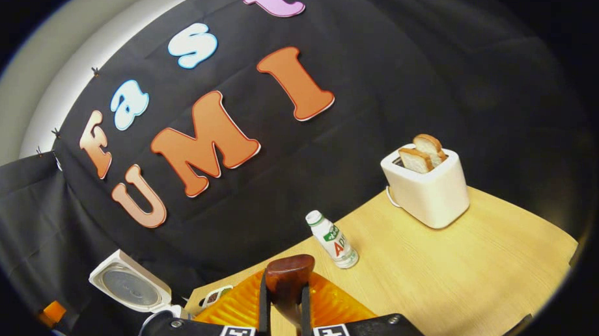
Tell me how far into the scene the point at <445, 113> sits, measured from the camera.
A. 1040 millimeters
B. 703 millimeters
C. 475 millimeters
B.
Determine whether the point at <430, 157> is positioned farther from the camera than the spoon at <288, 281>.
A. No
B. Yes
B.
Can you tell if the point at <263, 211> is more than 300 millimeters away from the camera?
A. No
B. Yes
B.
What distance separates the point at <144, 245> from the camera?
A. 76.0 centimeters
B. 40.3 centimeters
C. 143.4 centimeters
A.
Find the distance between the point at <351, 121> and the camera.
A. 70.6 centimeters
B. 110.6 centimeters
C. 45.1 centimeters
A.
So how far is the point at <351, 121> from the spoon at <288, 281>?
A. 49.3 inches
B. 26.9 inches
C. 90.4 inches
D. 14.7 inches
B.
